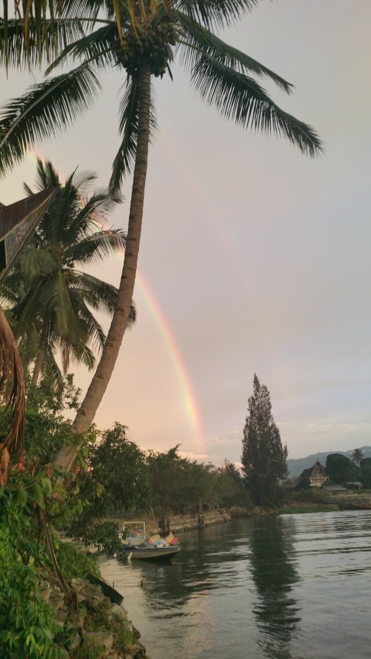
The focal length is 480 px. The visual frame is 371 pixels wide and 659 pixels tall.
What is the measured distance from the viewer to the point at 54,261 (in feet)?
50.6

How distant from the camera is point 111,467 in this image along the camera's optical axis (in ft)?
52.1

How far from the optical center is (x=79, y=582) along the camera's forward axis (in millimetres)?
8180

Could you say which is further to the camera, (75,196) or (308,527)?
(308,527)

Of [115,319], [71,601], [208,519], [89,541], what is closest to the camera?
[71,601]

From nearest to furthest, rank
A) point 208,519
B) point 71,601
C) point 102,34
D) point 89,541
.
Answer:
point 71,601, point 102,34, point 89,541, point 208,519

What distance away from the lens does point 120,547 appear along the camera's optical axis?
47.7 feet

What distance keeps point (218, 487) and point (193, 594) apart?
178ft

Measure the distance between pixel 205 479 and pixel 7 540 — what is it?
5411 cm

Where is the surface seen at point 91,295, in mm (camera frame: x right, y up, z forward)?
(-3733, 1367, 18938)

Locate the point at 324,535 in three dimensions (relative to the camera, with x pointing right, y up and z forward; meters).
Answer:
(11.32, -16.85, 38.97)

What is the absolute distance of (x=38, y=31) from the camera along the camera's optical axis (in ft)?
11.8

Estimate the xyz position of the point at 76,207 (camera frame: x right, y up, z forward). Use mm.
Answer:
(-4037, 4532, 17750)

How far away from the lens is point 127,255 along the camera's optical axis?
9.38 meters

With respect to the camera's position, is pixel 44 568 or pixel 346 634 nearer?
pixel 44 568

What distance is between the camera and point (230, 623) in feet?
42.6

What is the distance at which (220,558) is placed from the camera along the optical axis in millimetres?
27859

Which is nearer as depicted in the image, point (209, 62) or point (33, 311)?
point (209, 62)

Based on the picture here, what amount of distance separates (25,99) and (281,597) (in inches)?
658

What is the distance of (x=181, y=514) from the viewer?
56.8 metres

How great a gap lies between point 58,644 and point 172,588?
1497 cm

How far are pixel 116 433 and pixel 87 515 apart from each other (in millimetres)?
3494

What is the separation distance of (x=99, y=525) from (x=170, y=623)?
11.0 feet
